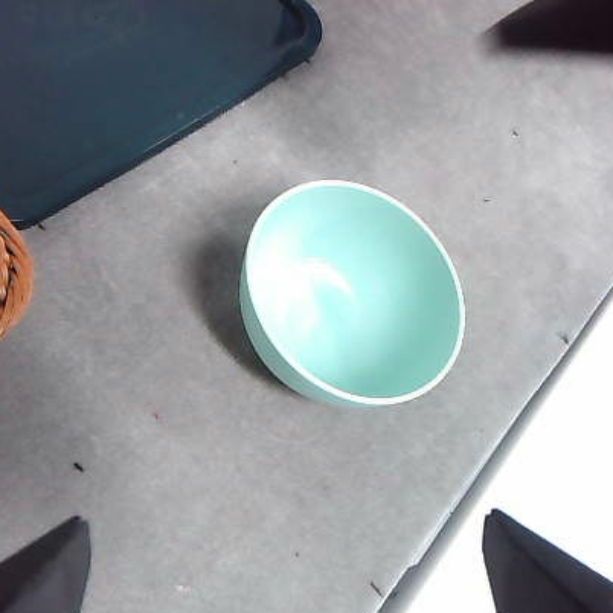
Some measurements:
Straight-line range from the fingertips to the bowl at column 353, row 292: 11 in.
